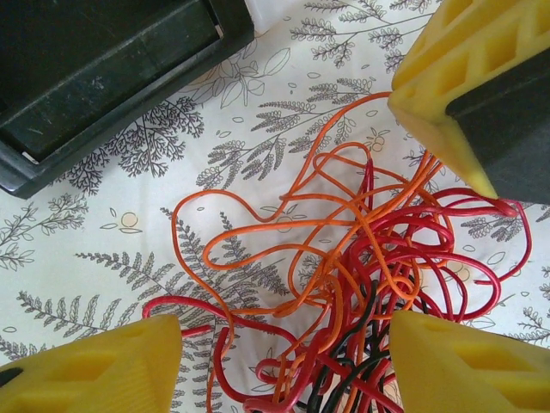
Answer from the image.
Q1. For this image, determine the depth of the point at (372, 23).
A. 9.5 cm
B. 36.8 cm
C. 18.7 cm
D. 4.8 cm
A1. C

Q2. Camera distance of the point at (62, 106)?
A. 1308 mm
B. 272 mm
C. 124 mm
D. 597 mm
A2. C

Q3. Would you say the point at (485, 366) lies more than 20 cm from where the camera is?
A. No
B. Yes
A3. A

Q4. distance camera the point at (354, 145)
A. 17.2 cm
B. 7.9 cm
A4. A

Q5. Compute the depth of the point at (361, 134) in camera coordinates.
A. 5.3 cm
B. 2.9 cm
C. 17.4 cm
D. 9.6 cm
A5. C

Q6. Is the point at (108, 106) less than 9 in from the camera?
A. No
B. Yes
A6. B

